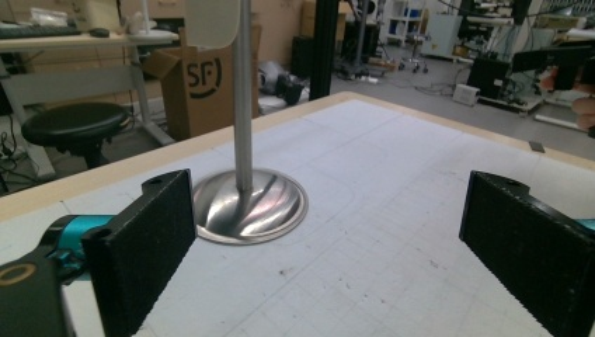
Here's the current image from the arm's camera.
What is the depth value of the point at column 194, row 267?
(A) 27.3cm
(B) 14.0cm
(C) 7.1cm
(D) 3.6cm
(A)
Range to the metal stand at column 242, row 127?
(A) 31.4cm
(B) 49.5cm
(A)
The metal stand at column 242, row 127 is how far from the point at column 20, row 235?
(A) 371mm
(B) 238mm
(B)
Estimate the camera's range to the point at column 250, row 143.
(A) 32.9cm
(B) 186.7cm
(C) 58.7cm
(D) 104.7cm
(A)
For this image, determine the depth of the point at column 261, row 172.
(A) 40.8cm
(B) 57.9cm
(A)
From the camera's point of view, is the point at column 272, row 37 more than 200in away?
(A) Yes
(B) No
(B)
